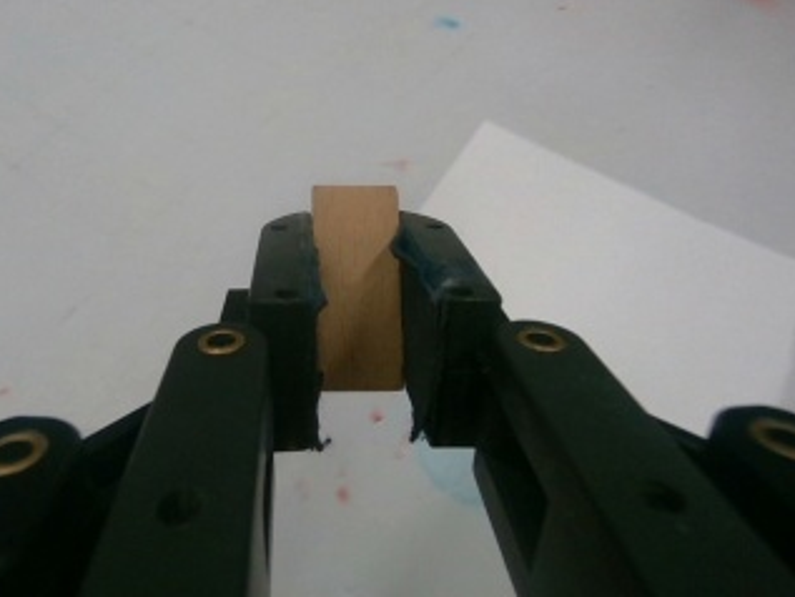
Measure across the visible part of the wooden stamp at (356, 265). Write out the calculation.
Physical span: about 4.0 cm
Edge pixels: (355, 186), (359, 389)
Apparent span = sqrt((359 - 355)^2 + (389 - 186)^2) = 203 px
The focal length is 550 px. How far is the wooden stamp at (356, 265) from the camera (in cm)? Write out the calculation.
Distance from the camera = focal length * physical span / apparent span = 550 * 4.0 / 203 = 10.8 cm
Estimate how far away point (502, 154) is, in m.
0.244
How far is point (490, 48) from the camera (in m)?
0.272
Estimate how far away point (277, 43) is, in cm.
28.3
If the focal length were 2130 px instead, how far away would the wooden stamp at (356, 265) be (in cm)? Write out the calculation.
Distance from the camera = focal length * physical span / apparent span = 2130 * 4.0 / 203 = 42.0 cm
